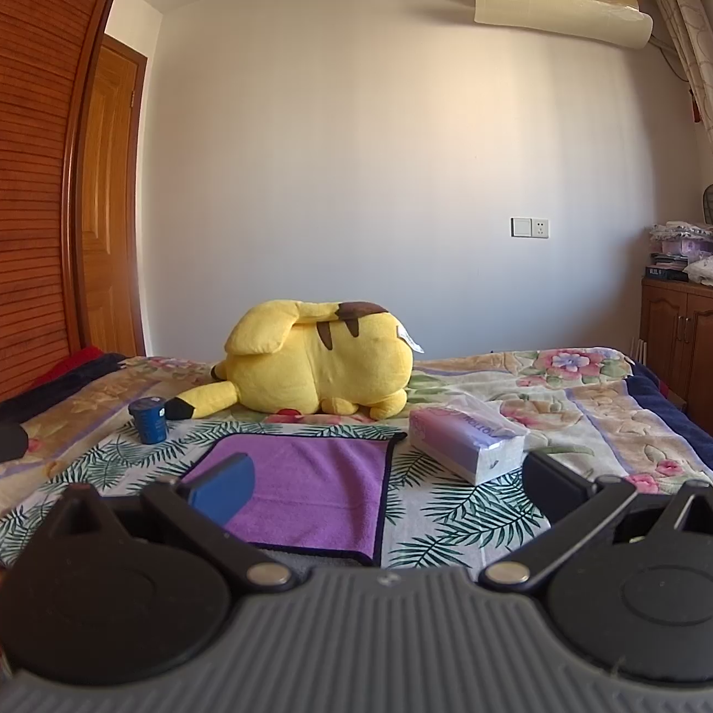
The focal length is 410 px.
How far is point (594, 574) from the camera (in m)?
0.051
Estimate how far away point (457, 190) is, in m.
1.586
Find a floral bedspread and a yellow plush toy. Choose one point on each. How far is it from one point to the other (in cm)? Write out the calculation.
Floral bedspread: at (575, 407), depth ≈ 73.9 cm
Yellow plush toy: at (334, 357), depth ≈ 75.0 cm
Difference across the image ≈ 47.7 cm
Depth difference = 75.0 - 73.9 = 1.1 cm
Straight-line distance = sqrt(difference across the image^2 + depth difference^2) = sqrt(47.7^2 + 1.1^2) = 47.7 cm
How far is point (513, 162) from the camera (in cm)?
153.4
